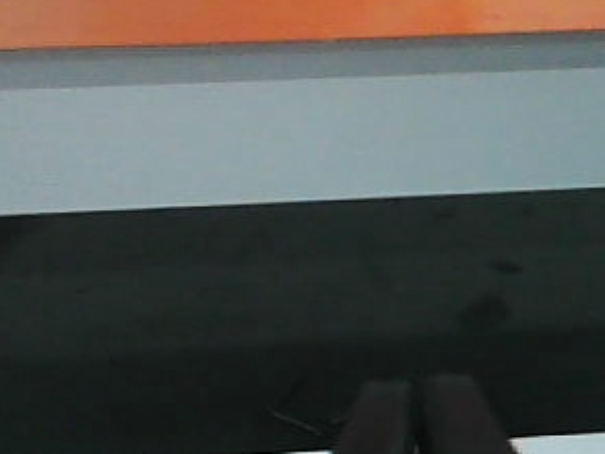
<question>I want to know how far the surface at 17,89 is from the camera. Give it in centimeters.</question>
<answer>22.1 centimeters</answer>
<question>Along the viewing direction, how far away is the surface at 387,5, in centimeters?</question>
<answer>19.7 centimeters</answer>
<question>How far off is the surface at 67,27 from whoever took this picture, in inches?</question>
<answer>7.9 inches</answer>
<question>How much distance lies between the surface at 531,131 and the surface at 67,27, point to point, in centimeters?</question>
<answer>10.0 centimeters</answer>
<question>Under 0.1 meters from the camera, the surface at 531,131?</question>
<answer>no</answer>
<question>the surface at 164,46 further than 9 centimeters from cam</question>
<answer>yes</answer>
